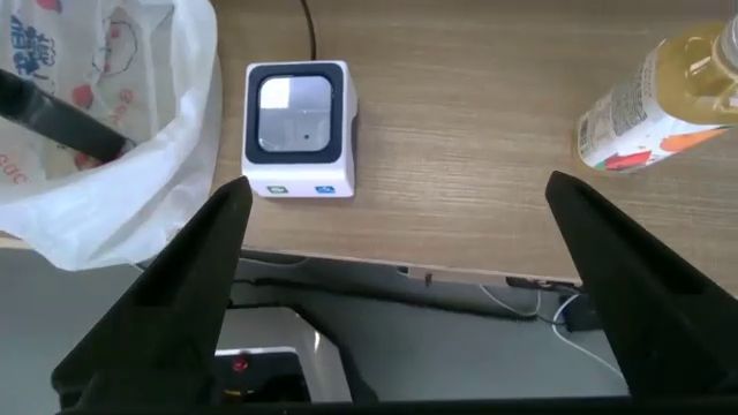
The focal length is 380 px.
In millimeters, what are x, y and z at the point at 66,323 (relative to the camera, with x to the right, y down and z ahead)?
(-890, 345, 1100)

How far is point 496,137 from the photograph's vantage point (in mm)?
374

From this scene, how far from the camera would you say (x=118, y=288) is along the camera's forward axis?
111.2 centimetres

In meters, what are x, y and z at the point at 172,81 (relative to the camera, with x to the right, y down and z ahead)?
(-0.217, -0.139, 0.416)

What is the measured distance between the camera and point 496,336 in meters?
1.019

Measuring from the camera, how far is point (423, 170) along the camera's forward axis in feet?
1.221

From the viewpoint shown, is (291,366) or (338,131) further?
(291,366)

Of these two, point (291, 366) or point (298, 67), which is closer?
point (298, 67)

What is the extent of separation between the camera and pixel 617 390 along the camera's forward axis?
0.966 metres

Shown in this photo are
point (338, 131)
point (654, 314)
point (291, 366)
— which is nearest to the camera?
point (654, 314)

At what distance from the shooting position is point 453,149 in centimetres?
37.5

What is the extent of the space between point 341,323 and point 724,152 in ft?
2.930

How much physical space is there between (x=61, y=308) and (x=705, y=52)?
4.856ft

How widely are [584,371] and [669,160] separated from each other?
83.7 cm

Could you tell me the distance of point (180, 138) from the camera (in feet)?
1.091

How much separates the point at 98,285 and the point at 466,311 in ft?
3.561

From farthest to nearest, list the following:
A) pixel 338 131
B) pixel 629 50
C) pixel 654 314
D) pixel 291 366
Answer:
pixel 291 366 → pixel 629 50 → pixel 338 131 → pixel 654 314

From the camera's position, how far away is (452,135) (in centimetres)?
37.9

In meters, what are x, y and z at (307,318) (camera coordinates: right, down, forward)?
(-0.170, 0.315, 1.056)

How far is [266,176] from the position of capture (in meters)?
0.328

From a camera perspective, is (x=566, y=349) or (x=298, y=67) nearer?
(x=298, y=67)

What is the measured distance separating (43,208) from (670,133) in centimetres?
47.4

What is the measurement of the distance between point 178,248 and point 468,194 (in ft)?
1.020
